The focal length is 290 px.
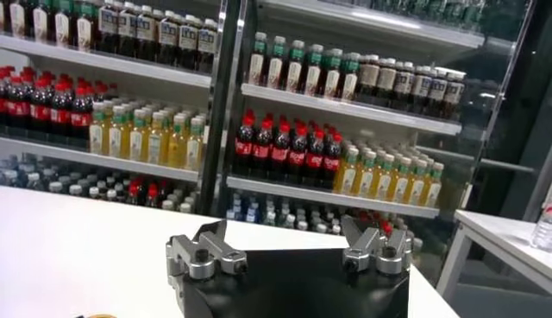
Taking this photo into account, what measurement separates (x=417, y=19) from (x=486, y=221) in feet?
2.560

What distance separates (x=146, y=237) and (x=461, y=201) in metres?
1.107

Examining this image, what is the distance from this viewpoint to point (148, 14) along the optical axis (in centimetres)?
101.7

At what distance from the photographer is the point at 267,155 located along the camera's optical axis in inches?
44.57

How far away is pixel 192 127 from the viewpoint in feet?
3.604

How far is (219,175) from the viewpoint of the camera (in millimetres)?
1027

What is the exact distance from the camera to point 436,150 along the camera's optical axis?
4.154 feet

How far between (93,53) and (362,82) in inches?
39.65

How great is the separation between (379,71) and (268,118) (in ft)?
1.561

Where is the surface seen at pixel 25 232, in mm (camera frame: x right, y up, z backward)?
(-402, -110, -449)

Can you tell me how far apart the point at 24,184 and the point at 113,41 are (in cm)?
64.9

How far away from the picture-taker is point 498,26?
1058 mm

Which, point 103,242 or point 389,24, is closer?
point 103,242

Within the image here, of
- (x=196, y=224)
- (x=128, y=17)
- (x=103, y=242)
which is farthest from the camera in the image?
(x=128, y=17)

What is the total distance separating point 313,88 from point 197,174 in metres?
0.555

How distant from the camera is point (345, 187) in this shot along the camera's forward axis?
3.817 feet

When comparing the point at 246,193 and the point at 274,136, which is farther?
the point at 246,193

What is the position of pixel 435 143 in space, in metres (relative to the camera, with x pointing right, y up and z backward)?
(0.711, 0.084, -1.290)

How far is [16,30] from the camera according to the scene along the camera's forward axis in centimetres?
100.7

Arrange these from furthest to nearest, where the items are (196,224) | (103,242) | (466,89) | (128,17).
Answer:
1. (466,89)
2. (128,17)
3. (196,224)
4. (103,242)

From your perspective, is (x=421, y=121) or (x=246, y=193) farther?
(x=246, y=193)

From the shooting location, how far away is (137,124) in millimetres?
1078

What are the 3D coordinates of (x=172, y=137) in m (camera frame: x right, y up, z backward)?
(-0.408, 0.095, -1.098)
